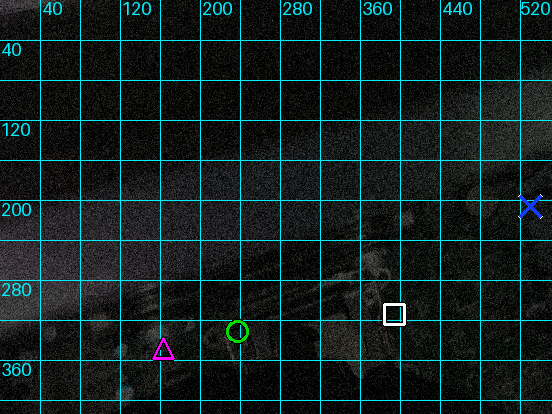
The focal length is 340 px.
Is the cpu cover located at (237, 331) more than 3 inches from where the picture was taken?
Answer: Yes.
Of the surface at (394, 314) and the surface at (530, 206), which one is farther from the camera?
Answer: The surface at (530, 206).
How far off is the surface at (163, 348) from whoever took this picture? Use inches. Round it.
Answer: 7 inches.
